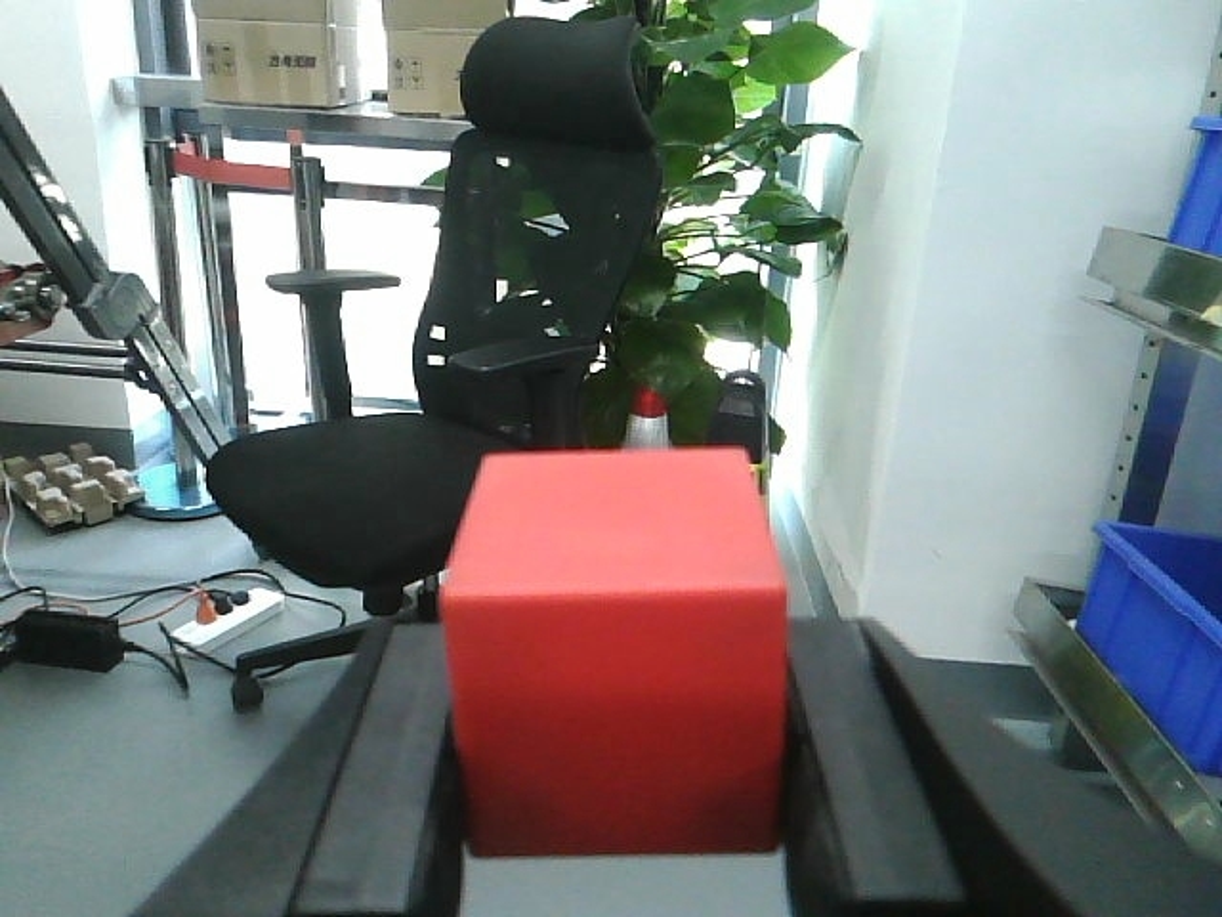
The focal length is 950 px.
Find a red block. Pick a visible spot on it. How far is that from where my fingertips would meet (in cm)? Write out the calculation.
Where the fingertips would meet: at (609, 661), depth ≈ 12.0 cm
Red block: at (613, 593), depth ≈ 8.6 cm
Ahead = object depth - fingertip depth = 8.6 - 12.0 = -3.4 cm
Right of the fingertips ≈ 0.0 cm
Down from the fingertips ≈ -1.5 cm
Distance = √(ahead² + right² + down²) = √((-3.4)² + 0.0² + (-1.5)²) = 3.7 cm
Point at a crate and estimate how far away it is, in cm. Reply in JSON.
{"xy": [1148, 619], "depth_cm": 120.8}
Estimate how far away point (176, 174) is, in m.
2.16
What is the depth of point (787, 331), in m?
2.05
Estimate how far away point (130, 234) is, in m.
2.44
